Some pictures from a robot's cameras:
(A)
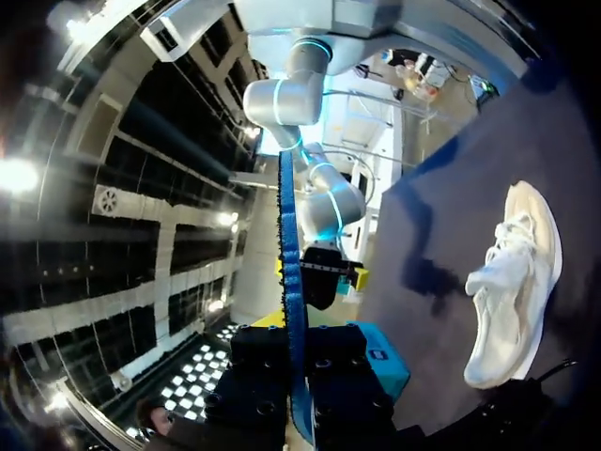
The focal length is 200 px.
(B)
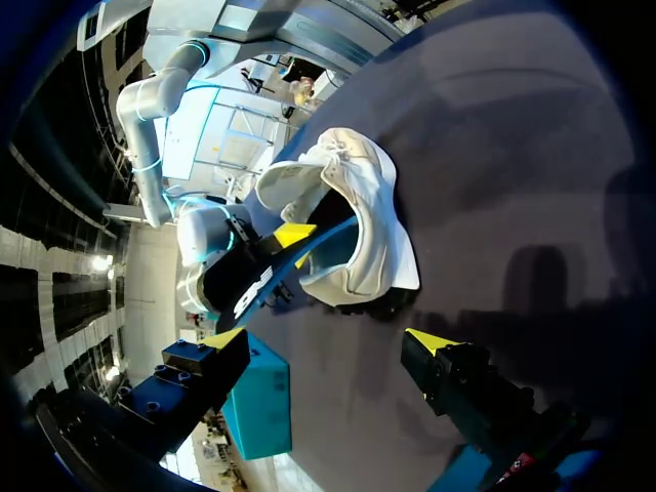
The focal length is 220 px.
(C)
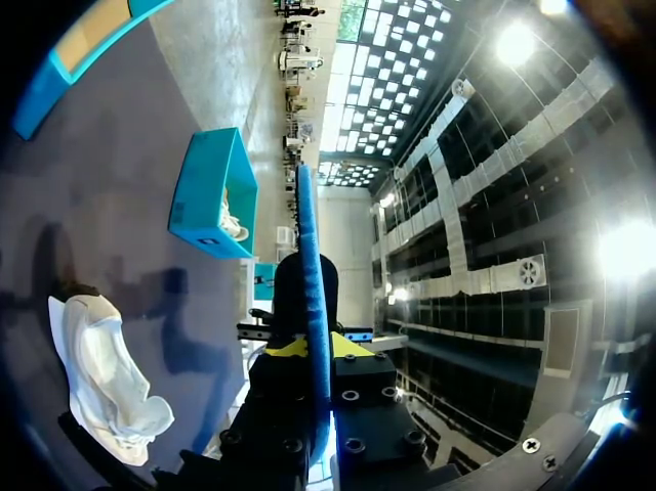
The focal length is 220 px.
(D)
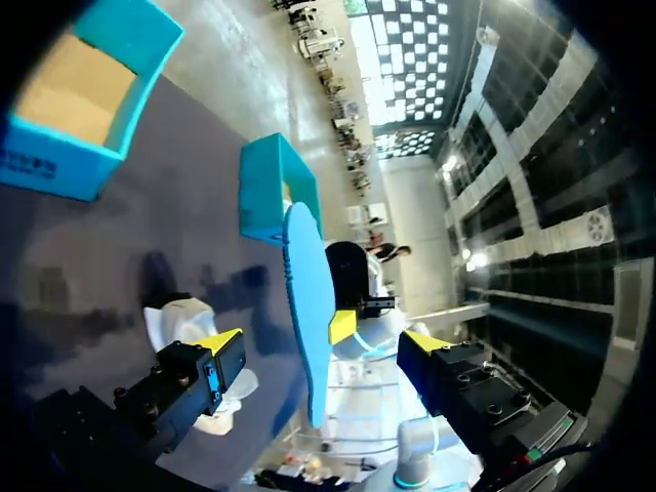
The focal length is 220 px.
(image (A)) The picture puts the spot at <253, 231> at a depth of twenty-four feet.
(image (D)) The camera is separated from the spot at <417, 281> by twenty-four feet.
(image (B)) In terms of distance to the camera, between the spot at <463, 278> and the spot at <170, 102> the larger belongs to the spot at <170, 102>.
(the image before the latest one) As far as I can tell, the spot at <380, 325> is twenty-six feet from the camera.
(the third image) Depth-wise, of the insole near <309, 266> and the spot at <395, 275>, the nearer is the insole near <309, 266>.
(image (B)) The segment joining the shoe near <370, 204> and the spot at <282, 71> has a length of nine feet.
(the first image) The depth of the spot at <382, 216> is three feet.
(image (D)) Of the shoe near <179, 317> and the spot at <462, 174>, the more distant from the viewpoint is the spot at <462, 174>.
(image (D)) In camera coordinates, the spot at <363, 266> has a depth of one foot.
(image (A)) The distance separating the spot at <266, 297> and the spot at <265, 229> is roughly nine feet.
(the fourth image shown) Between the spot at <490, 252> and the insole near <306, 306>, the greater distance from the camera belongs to the spot at <490, 252>.
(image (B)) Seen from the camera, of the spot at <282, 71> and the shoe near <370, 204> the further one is the spot at <282, 71>.
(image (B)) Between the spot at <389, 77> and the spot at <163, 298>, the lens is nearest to the spot at <389, 77>.
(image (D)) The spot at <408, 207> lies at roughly twenty-five feet from the camera.
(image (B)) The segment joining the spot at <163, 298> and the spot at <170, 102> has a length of twenty-three feet.
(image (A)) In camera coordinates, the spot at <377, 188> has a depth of ten feet.
